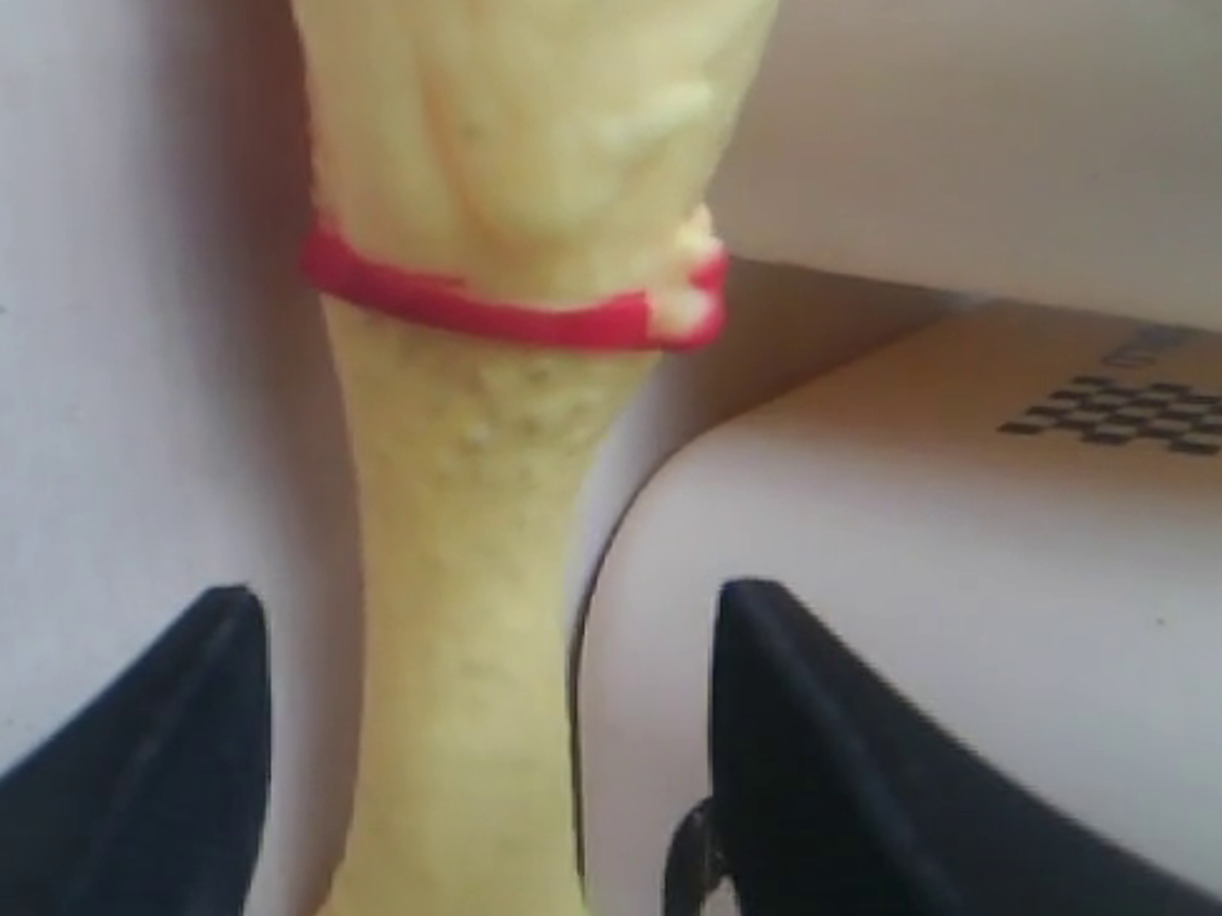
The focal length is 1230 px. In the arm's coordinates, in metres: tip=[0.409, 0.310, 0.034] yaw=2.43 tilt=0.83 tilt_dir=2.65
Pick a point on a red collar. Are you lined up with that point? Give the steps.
Red collar: at (616, 324)
Spot straight below the gripper: (193, 541)
Error right in the image ≈ 0.012 m
Error up in the image ≈ 0.033 m
Image right, in the arm's axes = (cos(yaw), sin(yaw)) = (cos(2.43), sin(2.43)) = (-0.757, 0.653)
Image up, in the arm's axes = (-sin(yaw), cos(yaw)) = (-0.653, -0.757)
Move = error right × image right + error up × image up = 0.012 × (-0.757, 0.653) + 0.033 × (-0.653, -0.757) = (-0.031, -0.017) m
New position = tip + move = (0.409, 0.310) + (-0.031, -0.017) = (0.378, 0.293) m
Length of the move = √((-0.031)² + (-0.017)²) = 0.035 m
Lined up (within 0.02 m)? 0.035 ≥ 0.02, so no
